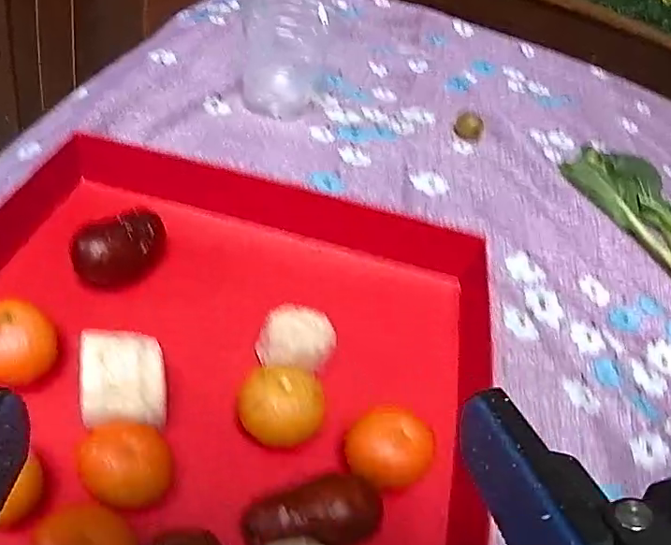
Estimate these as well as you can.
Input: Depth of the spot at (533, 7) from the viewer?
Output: 120.5 centimeters
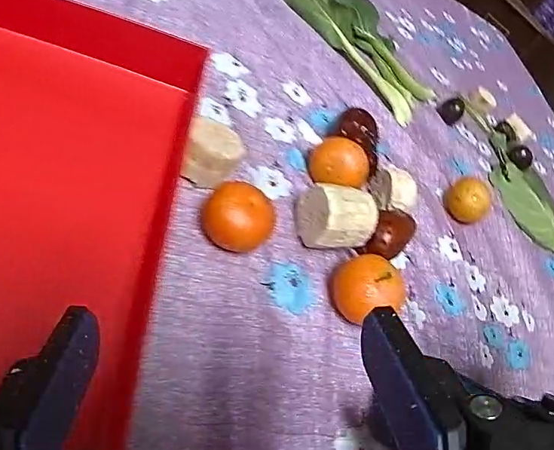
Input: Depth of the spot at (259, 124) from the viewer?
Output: 28.3 centimeters
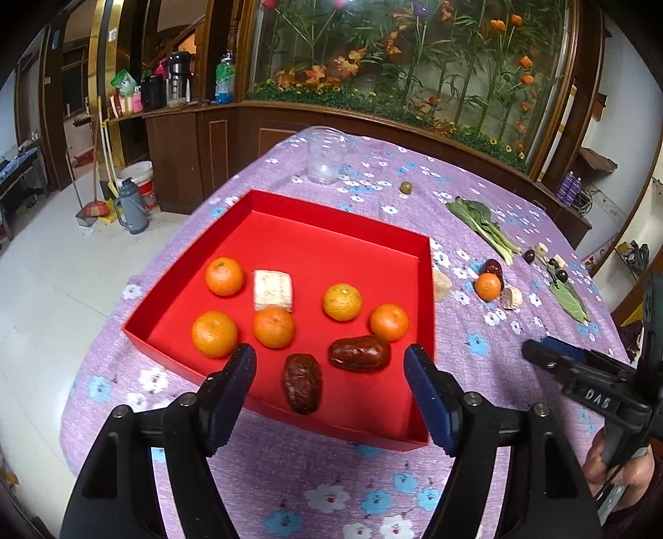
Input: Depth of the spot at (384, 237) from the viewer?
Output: 30.6 centimeters
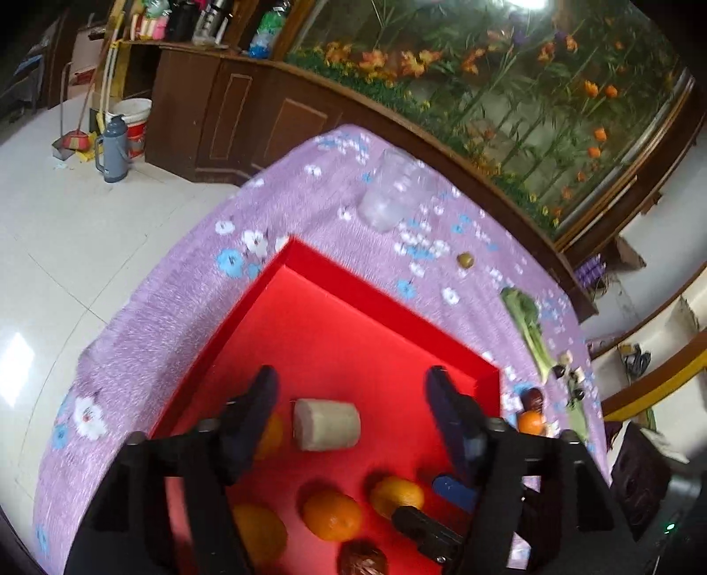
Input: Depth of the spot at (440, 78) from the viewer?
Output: 86.1 centimeters
